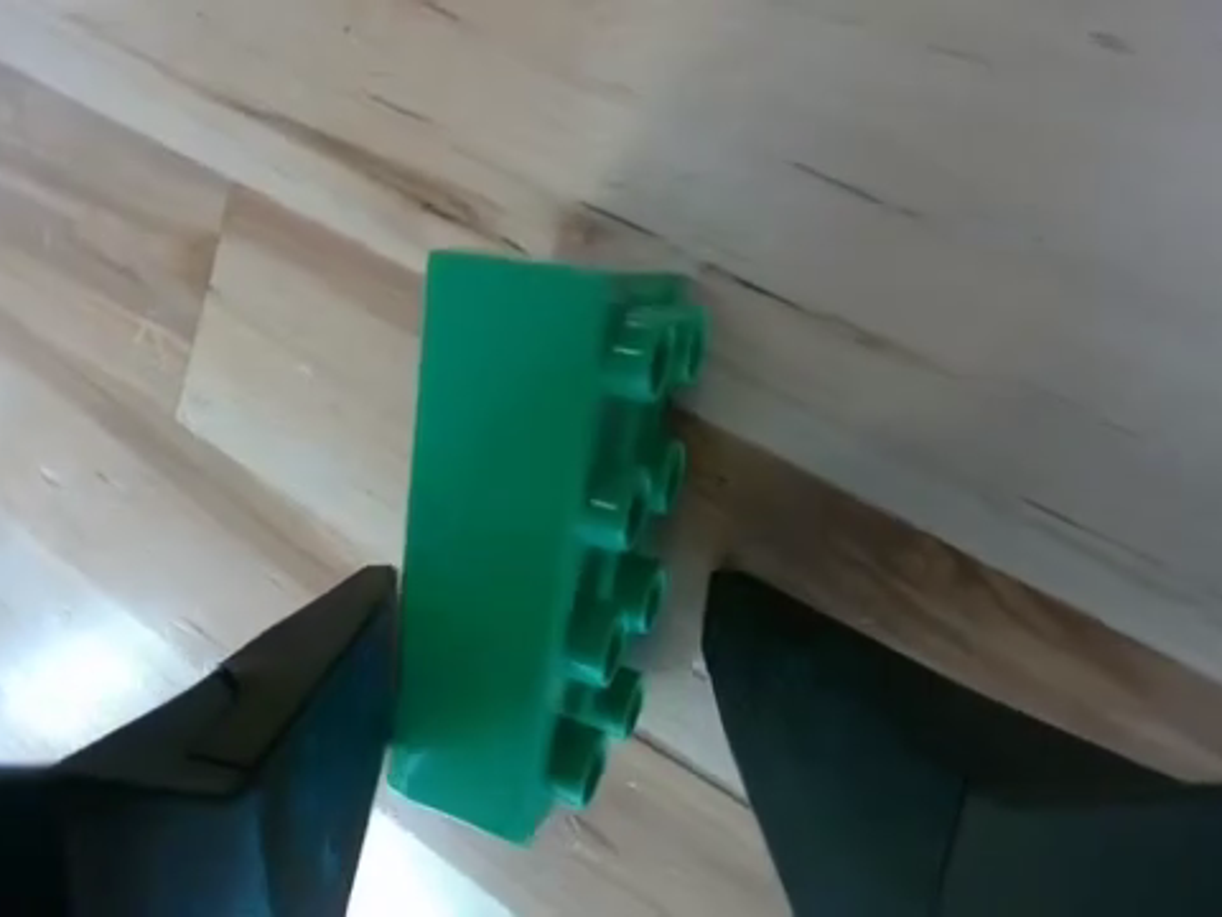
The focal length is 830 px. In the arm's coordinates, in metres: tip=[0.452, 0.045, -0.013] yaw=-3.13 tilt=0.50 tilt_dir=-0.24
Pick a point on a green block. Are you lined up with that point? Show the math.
Green block: at (528, 548)
Where the gripper would land: (570, 610)
Gap right in the image ≈ 0.006 m (measured in the arm's xy plane; from this camera angle, the point appears left of the landing spot)
Gap up in the image ≈ 0.018 m
Image right, in the arm's axes = (cos(yaw), sin(yaw)) = (cos(-3.13), sin(-3.13)) = (-1.000, -0.012)
Image up, in the arm's axes = (-sin(yaw), cos(yaw)) = (0.012, -1.000)
Move = gap right * image right + gap up * image up = 0.006 * (-1.000, -0.012) + 0.018 * (0.012, -1.000) = (-0.006, -0.018) m
New position = tip + move = (0.452, 0.045) + (-0.006, -0.018) = (0.446, 0.027) m
Distance to move = sqrt((-0.006)^2 + (-0.018)^2) = 0.019 m
Lined up (within 0.02 m)? 0.019 < 0.02, so yes
